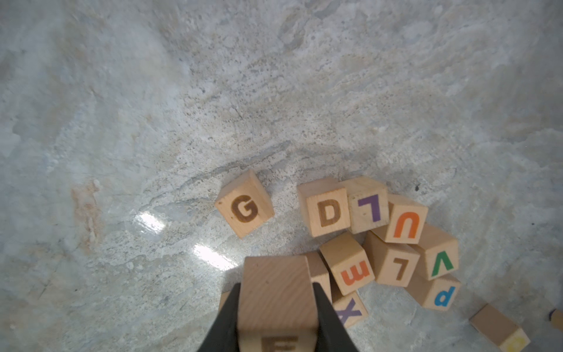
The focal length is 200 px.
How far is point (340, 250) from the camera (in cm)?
16.1
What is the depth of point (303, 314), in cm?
6.8
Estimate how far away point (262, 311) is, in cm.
6.9
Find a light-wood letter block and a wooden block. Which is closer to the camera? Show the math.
Light-wood letter block: at (323, 199), depth ~ 13.7 cm
Wooden block: at (276, 319), depth ~ 6.7 cm
Depths: 6.7 < 13.7
Closer to the camera: wooden block
